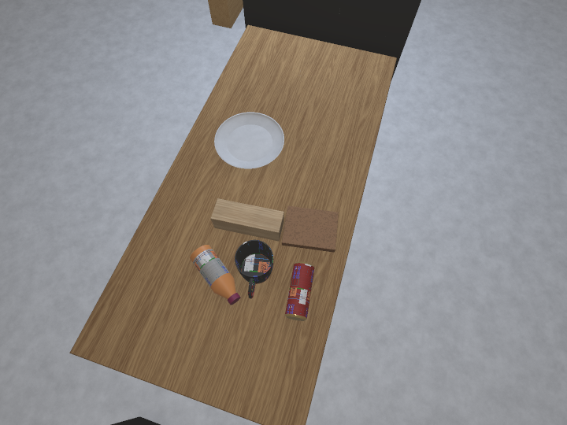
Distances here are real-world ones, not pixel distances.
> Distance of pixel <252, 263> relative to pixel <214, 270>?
10.6 cm
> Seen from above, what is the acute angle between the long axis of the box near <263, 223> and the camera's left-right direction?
12 deg
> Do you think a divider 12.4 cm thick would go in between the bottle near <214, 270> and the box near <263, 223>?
no
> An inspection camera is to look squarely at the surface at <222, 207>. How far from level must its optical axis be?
90 deg
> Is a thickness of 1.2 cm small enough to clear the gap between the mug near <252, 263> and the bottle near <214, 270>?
yes
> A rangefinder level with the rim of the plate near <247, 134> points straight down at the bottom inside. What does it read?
1.6 cm
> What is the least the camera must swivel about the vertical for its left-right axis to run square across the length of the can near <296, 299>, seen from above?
10 deg
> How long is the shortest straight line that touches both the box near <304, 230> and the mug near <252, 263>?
5.0 cm
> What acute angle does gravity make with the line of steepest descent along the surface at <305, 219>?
90 deg
